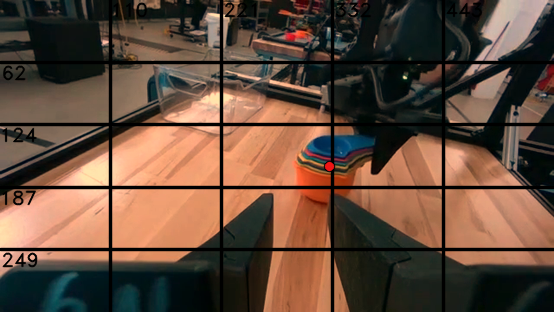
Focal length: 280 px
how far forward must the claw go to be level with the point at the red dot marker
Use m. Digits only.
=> 0.228
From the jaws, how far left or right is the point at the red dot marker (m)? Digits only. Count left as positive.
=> -0.052
